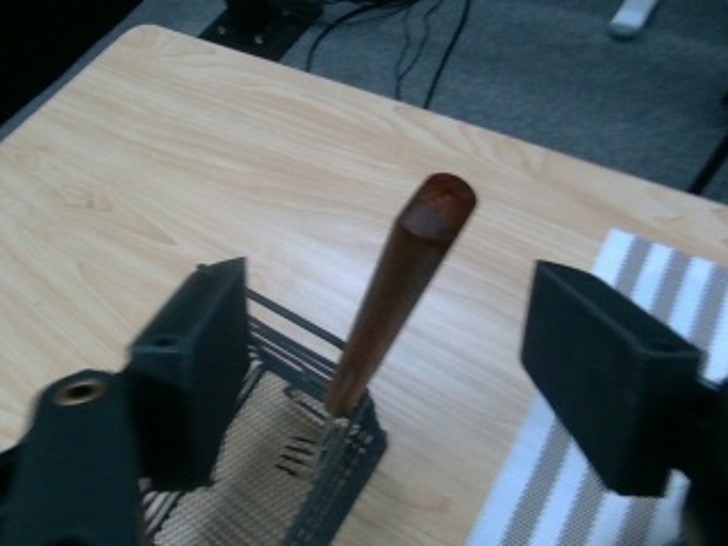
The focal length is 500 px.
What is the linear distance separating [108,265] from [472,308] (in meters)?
0.264

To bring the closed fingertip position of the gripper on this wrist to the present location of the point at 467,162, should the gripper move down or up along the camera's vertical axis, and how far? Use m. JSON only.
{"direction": "up", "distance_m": 0.088}

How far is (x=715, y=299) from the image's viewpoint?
0.299m

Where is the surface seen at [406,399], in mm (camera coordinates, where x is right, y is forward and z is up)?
(24, 289, -73)

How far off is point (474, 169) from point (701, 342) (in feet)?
0.582

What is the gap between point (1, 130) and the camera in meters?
1.192

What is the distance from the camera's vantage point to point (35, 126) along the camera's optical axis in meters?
0.449

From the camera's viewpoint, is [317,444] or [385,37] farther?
[385,37]

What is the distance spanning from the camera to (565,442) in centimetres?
26.9

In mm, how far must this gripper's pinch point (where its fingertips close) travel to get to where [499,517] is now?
196

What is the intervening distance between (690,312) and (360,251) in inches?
7.93

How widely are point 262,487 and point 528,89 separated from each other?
1.224 meters

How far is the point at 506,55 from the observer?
131.6 cm

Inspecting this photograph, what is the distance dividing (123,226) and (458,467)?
0.972ft

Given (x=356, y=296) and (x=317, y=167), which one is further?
(x=317, y=167)

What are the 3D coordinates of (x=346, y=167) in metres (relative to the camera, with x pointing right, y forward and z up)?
(-0.014, 0.380, 0.081)

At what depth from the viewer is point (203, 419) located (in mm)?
72

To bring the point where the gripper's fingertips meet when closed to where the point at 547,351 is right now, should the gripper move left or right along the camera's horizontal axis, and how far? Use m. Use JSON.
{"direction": "right", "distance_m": 0.031}

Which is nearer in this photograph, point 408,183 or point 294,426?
point 294,426

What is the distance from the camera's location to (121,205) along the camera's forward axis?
38.6 cm

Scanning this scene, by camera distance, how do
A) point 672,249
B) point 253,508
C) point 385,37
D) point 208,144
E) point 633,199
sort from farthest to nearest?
point 385,37 → point 208,144 → point 633,199 → point 672,249 → point 253,508

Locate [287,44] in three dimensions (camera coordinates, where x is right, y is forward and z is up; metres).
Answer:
(-0.219, 1.403, 0.655)

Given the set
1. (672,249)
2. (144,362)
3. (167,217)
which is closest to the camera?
(144,362)

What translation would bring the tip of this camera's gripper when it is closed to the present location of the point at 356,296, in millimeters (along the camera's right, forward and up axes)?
(-8, 212, -9)

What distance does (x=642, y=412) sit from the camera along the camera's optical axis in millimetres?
70

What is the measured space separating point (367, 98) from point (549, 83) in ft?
3.310

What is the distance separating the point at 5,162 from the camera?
428 mm
